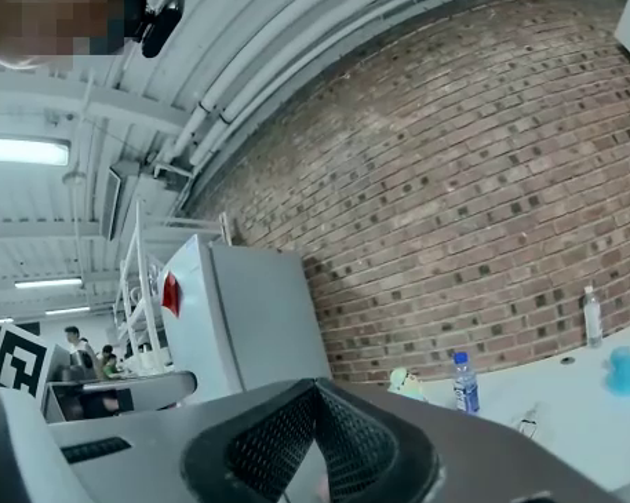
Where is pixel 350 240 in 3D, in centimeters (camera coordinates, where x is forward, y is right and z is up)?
(97.3, 16.7, 5.3)

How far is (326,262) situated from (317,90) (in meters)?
1.043

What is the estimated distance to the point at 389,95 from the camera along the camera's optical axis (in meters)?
0.884

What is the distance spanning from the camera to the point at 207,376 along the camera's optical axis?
572 mm

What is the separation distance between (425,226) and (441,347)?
0.496 m

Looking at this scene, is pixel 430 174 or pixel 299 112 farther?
pixel 299 112

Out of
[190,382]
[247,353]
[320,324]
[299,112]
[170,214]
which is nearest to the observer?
[190,382]

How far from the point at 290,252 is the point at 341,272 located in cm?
26.4

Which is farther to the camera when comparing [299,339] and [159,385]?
[299,339]

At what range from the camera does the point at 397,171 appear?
33.90 inches

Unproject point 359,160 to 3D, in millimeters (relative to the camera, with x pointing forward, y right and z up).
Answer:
(967, 209, 438)

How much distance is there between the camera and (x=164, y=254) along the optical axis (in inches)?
54.82

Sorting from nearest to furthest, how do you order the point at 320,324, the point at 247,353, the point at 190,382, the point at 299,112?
the point at 190,382 < the point at 247,353 < the point at 320,324 < the point at 299,112

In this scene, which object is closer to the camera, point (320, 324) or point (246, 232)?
point (320, 324)

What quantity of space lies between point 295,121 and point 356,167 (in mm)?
567

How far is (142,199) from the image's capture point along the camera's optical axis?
1625 millimetres

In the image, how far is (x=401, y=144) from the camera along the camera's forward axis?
0.851 m

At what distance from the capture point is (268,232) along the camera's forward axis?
1.298 meters

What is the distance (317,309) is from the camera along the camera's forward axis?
1.058 m

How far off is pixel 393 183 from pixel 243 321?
0.815 m

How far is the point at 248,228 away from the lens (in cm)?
141.1

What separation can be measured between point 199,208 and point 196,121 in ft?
3.005

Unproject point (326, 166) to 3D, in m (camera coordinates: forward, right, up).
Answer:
(1.073, 0.057, 0.449)
